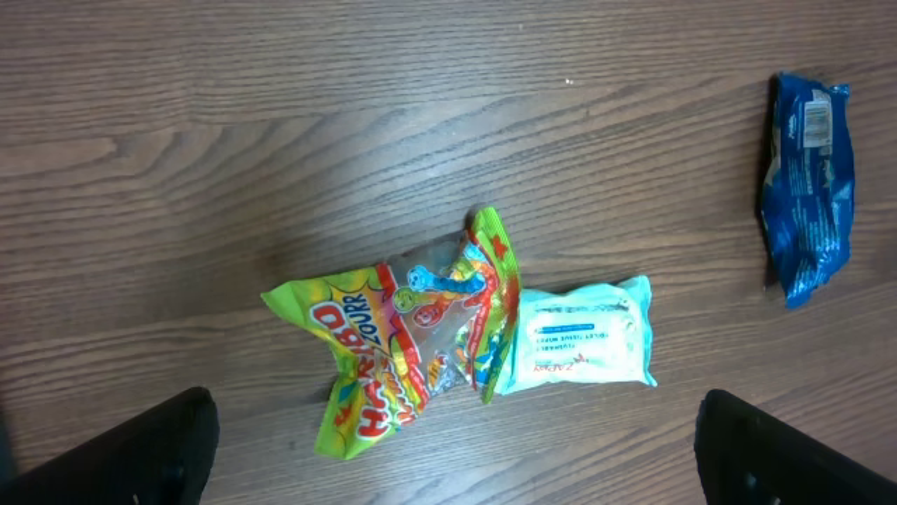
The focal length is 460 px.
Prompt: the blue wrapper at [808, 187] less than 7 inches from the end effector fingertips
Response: no

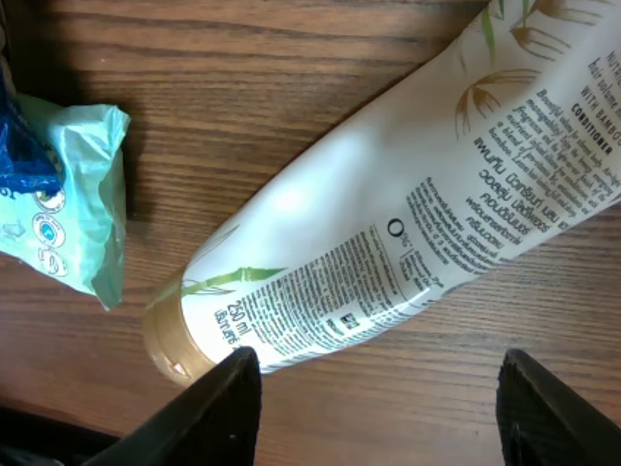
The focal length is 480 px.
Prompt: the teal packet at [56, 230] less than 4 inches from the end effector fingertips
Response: no

